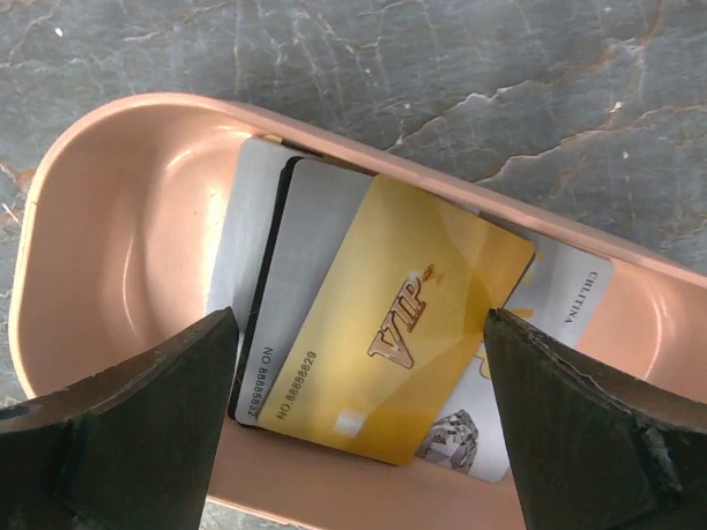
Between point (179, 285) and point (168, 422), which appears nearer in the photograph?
point (168, 422)

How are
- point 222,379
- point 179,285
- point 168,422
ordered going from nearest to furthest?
point 168,422 → point 222,379 → point 179,285

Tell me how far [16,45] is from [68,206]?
0.202ft

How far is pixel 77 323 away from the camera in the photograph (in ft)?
0.464

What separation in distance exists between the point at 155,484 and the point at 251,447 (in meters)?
0.062

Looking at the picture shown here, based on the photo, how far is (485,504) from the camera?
0.160 metres

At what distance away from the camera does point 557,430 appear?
9.3 cm

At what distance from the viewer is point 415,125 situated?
0.147 m

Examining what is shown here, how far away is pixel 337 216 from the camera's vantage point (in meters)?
0.137

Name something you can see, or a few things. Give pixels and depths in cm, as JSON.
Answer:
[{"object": "pink oval tray", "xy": [120, 206], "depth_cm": 14.5}, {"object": "gold card", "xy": [397, 320], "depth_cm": 14.4}]

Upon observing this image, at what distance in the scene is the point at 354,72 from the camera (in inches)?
5.66

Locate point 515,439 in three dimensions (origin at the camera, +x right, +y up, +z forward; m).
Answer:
(0.039, -0.042, 0.119)

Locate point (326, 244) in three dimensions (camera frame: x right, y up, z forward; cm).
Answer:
(-0.7, 0.6, 13.9)

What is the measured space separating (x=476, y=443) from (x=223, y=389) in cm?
8.6

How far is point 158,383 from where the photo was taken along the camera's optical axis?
0.094m

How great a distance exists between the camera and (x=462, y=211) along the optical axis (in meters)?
0.132

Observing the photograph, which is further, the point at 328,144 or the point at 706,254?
the point at 706,254

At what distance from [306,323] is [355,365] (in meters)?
0.019
